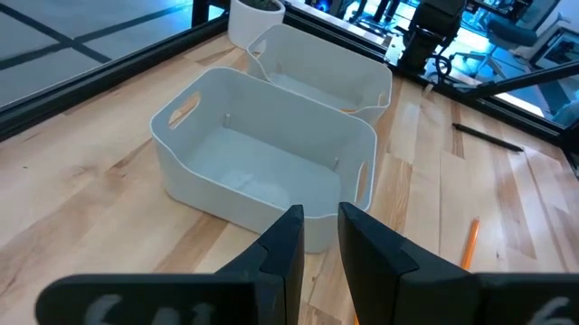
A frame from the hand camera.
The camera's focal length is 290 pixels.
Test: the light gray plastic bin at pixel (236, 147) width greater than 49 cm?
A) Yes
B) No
B
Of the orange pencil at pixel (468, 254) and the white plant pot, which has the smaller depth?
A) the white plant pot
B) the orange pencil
B
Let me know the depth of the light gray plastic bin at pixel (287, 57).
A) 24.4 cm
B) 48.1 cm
B
